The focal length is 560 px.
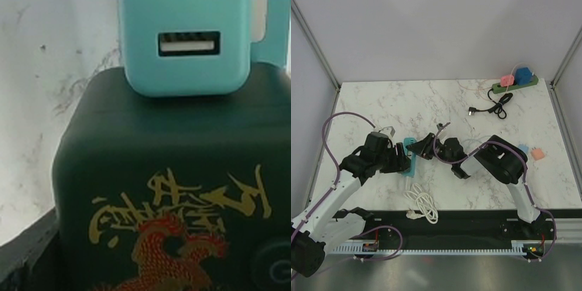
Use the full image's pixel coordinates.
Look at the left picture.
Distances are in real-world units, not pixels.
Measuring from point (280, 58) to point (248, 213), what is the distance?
7.6cm

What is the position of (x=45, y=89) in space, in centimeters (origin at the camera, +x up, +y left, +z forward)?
(2.4, 4.2, 24.6)

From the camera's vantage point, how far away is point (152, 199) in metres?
0.104

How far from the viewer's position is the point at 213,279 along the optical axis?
4.31 inches

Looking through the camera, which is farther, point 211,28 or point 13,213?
point 13,213

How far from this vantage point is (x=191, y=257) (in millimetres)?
108

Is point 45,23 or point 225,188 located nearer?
point 225,188

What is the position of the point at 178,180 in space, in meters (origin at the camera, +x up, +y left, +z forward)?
(-0.006, -0.006, 0.102)

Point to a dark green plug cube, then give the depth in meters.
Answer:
(198,223), 0.105 meters

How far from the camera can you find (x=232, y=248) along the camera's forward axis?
4.21 inches

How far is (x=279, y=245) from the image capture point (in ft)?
0.345

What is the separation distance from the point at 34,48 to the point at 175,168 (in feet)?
0.509

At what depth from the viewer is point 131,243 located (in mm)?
107

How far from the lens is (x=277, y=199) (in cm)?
10.3

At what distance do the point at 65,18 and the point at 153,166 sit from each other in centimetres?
15.5

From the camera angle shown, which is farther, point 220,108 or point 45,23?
point 45,23

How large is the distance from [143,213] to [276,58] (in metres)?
0.082

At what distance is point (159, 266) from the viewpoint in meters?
0.109
